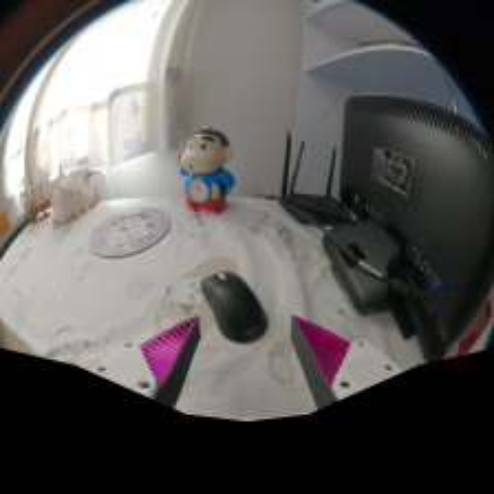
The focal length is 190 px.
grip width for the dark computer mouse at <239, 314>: 6.4 cm
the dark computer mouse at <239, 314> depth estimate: 24.0 cm
